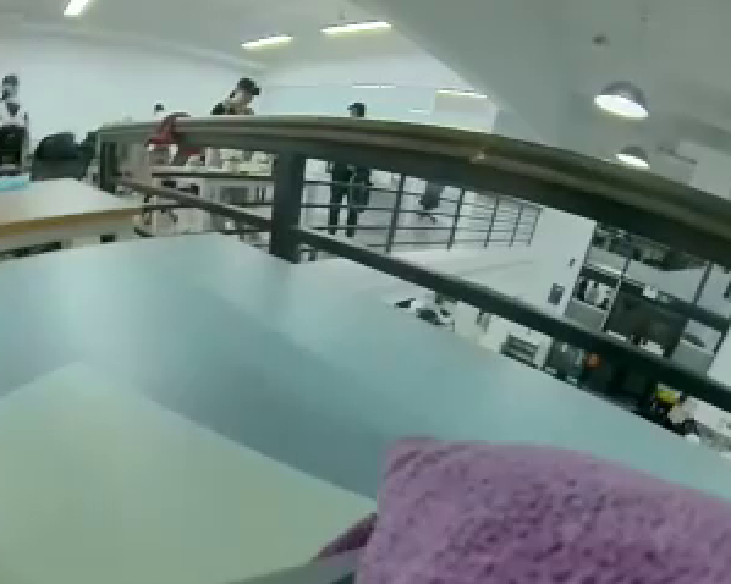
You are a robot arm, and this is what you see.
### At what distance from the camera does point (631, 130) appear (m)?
4.543 m

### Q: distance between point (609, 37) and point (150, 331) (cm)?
473.1 cm

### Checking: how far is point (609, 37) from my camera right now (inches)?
121.8 in

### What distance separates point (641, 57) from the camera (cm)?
308.2 cm

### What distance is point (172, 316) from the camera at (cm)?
41.4 cm

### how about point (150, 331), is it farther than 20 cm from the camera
yes

